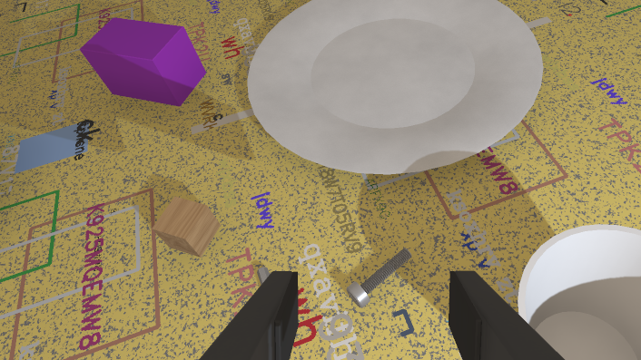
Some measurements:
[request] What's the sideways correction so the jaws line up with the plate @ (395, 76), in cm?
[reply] right 2.7 cm
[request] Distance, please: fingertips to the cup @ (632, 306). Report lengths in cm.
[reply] approx. 15.8 cm
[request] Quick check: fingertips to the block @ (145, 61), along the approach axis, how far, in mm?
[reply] approx. 228 mm
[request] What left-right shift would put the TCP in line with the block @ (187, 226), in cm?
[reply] left 11.7 cm
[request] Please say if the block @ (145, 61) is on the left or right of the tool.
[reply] left
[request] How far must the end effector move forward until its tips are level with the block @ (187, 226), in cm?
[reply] approx. 13.7 cm
